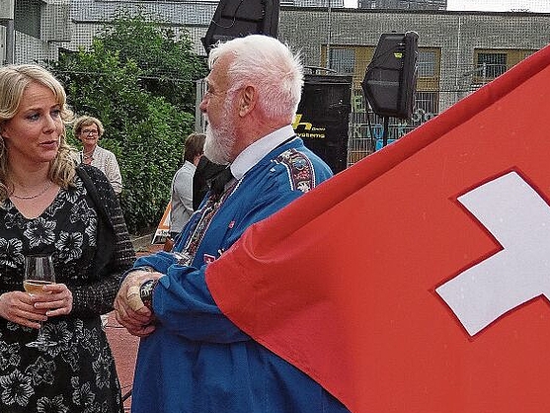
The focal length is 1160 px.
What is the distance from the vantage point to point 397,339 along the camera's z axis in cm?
273

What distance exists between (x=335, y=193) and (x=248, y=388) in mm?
540

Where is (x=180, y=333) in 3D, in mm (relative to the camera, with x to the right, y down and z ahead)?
(-246, 329, 3003)

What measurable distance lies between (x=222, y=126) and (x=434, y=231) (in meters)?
0.81

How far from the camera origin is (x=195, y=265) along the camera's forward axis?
10.3ft

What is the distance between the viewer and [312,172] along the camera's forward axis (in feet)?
10.2

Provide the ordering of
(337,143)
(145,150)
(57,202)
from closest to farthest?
(57,202), (337,143), (145,150)

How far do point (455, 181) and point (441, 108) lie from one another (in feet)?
72.3

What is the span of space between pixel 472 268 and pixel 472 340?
16 centimetres

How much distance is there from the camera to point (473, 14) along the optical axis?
33.9m

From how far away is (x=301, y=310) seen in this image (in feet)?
9.44

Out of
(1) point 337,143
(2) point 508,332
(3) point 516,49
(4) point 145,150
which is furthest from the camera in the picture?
(3) point 516,49

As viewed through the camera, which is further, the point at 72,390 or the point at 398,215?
the point at 72,390

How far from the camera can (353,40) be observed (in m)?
33.4

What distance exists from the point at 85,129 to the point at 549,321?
32.1 ft

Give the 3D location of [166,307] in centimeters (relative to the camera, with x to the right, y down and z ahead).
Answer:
(-28, 26, 298)

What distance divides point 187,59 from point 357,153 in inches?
346

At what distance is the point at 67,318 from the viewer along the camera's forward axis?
143 inches

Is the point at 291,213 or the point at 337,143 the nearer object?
the point at 291,213

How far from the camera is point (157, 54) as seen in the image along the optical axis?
1135 inches

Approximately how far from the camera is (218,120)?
3.27 m

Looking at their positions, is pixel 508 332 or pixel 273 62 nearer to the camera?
pixel 508 332

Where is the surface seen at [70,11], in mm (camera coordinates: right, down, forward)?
(-6679, -6373, 37714)
